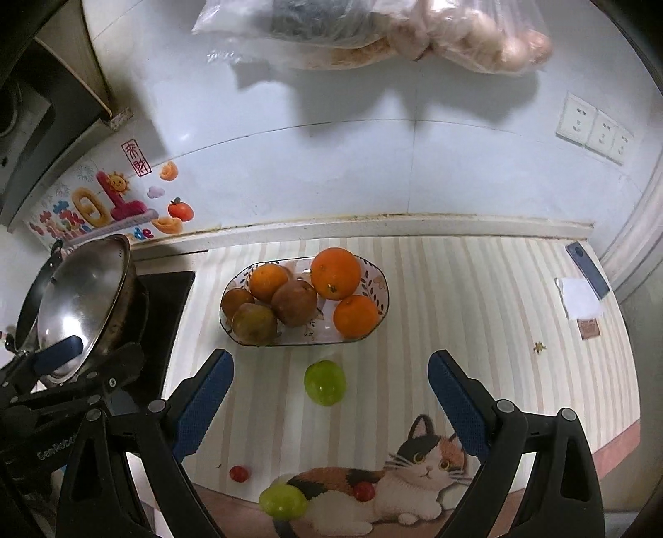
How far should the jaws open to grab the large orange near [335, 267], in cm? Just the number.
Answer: 7.2
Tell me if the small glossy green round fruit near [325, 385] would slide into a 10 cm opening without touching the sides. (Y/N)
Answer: Y.
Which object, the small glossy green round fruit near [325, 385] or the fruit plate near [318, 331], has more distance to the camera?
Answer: fruit plate
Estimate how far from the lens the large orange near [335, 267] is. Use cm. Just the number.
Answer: 36.3
